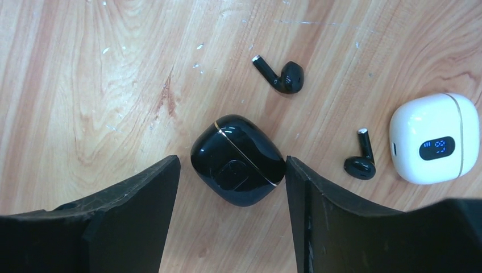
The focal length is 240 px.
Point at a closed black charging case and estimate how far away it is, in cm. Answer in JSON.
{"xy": [237, 160], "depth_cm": 13.4}
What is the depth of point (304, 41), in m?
0.141
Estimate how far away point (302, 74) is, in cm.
14.0
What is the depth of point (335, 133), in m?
0.156
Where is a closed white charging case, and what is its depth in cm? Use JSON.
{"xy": [433, 138], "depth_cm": 13.4}
